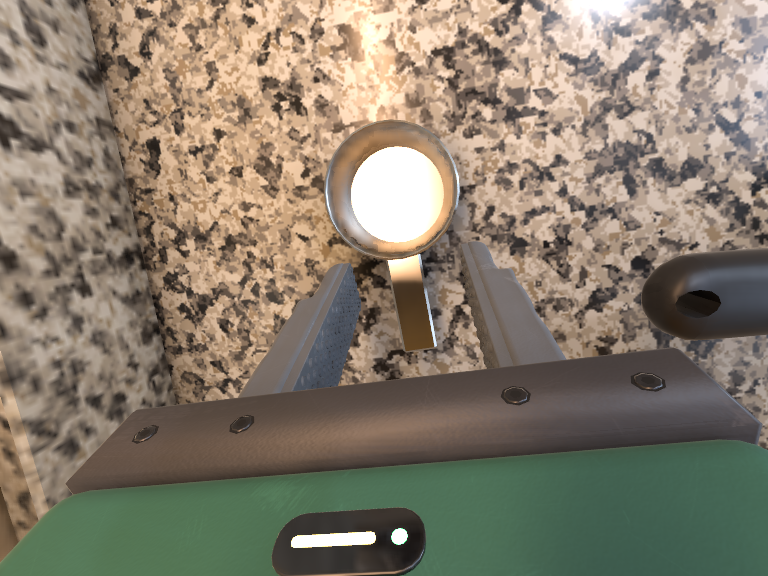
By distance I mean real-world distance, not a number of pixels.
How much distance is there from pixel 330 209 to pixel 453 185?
0.063 m

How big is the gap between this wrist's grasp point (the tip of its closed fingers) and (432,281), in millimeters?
54

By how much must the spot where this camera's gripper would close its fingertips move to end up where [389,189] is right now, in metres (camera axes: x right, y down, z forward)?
(-0.009, -0.052, 0.041)

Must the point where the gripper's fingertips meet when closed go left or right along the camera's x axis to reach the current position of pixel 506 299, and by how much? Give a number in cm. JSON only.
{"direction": "right", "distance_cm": 2.6}

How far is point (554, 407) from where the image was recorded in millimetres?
62

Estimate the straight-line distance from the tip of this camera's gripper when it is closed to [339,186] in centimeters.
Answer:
6.6

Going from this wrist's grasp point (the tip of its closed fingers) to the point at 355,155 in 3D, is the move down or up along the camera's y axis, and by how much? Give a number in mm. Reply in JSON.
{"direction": "up", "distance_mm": 66}

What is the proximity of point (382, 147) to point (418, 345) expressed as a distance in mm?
112

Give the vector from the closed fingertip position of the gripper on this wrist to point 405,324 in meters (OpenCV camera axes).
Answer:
(0.000, 0.025, 0.019)

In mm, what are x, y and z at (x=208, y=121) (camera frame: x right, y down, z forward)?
(-107, -101, 236)

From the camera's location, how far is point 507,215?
224 mm

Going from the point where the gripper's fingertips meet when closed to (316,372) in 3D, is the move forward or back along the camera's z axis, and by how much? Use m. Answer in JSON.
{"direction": "back", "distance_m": 0.069}

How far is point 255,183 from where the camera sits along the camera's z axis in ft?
0.785

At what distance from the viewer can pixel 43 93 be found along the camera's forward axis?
0.653ft

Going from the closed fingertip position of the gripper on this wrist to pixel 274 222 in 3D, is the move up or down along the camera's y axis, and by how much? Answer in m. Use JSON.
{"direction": "up", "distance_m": 0.035}

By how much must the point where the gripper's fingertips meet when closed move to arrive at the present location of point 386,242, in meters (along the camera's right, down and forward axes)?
(-0.010, -0.021, 0.043)

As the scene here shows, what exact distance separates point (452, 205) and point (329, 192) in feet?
0.206

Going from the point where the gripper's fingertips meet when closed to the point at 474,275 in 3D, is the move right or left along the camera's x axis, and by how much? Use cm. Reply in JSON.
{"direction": "right", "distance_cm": 2.1}

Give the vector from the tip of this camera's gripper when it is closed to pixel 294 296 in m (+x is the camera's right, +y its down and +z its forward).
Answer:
(-0.069, 0.011, 0.064)

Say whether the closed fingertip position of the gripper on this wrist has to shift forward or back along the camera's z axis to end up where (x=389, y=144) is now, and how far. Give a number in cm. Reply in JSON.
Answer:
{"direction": "forward", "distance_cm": 3.1}
